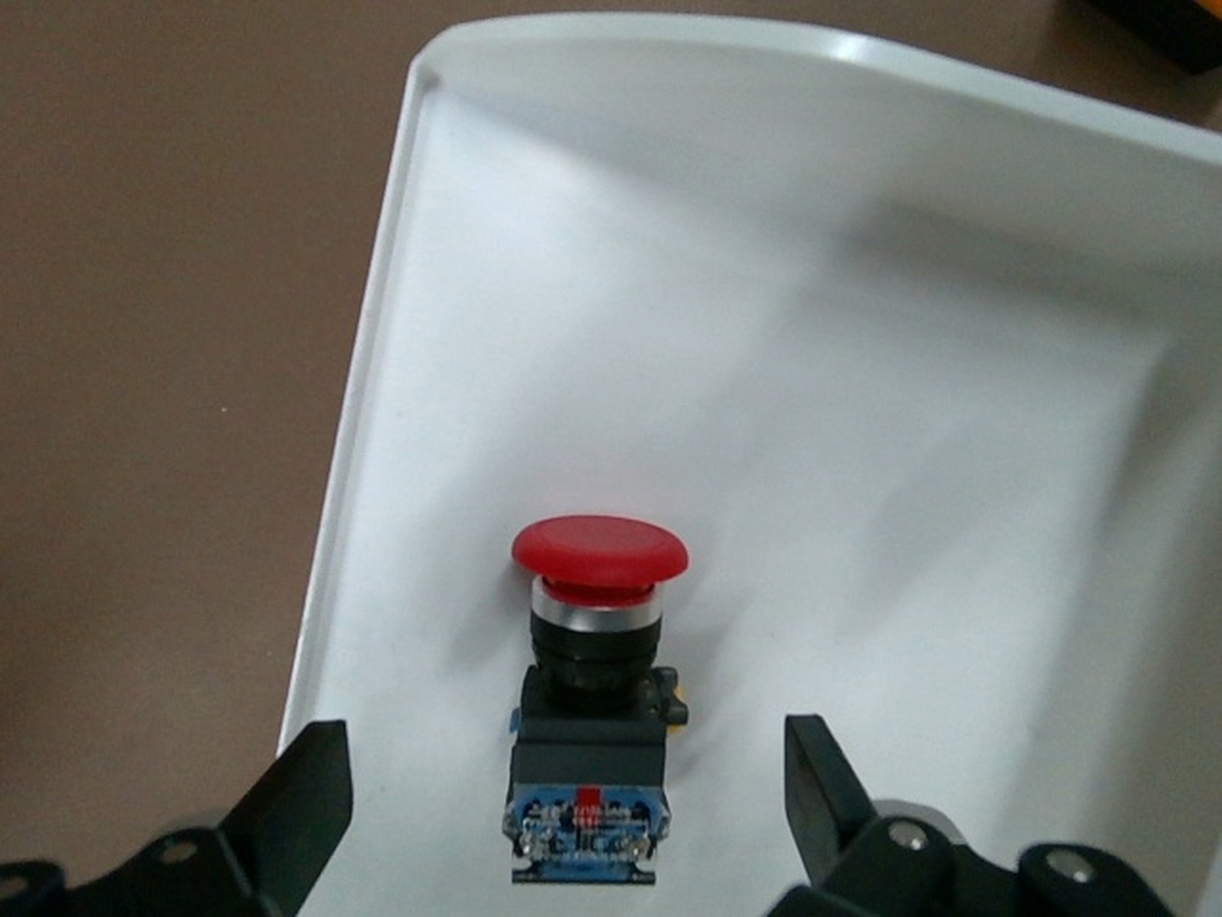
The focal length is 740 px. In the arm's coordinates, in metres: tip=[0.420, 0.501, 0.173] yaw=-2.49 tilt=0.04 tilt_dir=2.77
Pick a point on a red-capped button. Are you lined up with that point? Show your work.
Red-capped button: at (594, 702)
Spot straight below the gripper: (566, 730)
Error right in the image ≈ 0.006 m
Error up in the image ≈ 0.009 m
Image right, in the arm's axes = (cos(yaw), sin(yaw)) = (cos(-2.49), sin(-2.49)) = (-0.795, -0.606)
Image up, in the arm's axes = (-sin(yaw), cos(yaw)) = (0.606, -0.795)
Move = error right × image right + error up × image up = 0.006 × (-0.795, -0.606) + 0.009 × (0.606, -0.795) = (0.001, -0.011) m
Target = tip + move = (0.420, 0.501) + (0.001, -0.011) = (0.421, 0.490) m
Distance to move = √(0.001² + (-0.011)²) = 0.011 m
Lined up (within 0.02 m)? 0.011 < 0.02, so yes
